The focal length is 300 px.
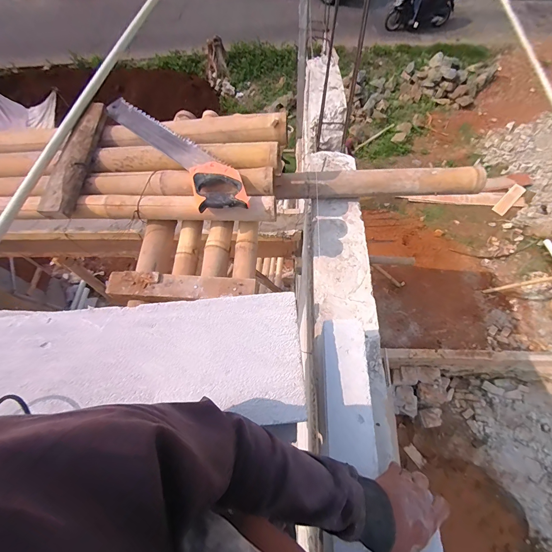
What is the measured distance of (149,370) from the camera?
456 millimetres

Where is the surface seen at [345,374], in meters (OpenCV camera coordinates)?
(0.120, 0.170, 0.517)

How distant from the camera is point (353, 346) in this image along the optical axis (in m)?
0.537

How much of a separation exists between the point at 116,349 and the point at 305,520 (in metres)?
0.353

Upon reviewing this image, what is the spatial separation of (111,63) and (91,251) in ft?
3.990

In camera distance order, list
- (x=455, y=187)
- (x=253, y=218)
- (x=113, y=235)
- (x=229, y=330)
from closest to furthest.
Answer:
1. (x=229, y=330)
2. (x=253, y=218)
3. (x=455, y=187)
4. (x=113, y=235)

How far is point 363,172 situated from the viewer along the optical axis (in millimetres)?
879

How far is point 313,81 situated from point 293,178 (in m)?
0.590

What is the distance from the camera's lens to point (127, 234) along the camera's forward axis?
1710 mm

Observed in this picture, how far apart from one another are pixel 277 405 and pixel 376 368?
365mm

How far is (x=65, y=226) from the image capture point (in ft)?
5.459

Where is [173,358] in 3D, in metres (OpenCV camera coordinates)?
(-0.159, 0.128, 0.463)

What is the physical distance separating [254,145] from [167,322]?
1.577 ft

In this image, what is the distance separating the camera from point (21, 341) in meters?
0.476

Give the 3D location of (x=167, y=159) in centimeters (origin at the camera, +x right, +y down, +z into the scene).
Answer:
(-26.9, -28.7, 73.8)

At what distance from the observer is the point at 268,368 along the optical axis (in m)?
0.450

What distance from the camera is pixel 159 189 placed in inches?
28.51

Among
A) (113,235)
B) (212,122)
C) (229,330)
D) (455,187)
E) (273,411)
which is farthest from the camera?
(113,235)

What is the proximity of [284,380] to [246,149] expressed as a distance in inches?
21.96

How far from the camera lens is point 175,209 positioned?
693 mm

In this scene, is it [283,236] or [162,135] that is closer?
[162,135]

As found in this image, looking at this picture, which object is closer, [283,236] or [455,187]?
[455,187]

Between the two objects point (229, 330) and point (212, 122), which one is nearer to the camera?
point (229, 330)
